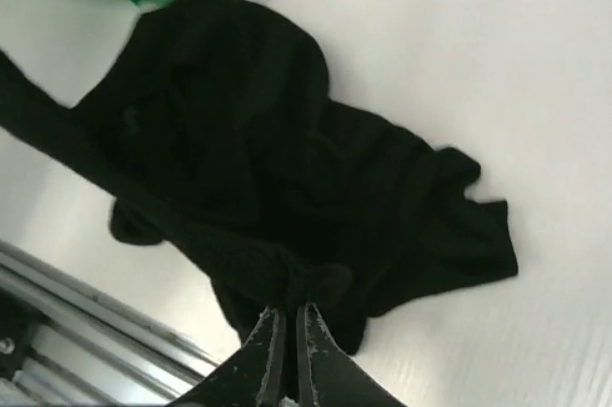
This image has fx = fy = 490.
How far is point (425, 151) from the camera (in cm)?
29.3
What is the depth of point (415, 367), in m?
0.302
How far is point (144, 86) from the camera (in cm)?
35.5
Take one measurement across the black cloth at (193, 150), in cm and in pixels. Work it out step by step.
True size ≈ 20.6 cm
Endpoints: (124, 241), (291, 22)
Size in the image = √((291 - 124)² + (241 - 22)²) = 275 px
